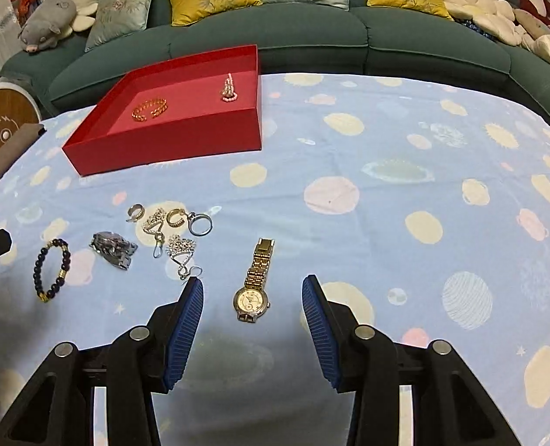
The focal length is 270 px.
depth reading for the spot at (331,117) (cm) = 29.8
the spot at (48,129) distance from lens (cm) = 40.8
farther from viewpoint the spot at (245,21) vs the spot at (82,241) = spot at (245,21)
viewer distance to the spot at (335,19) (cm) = 71.9
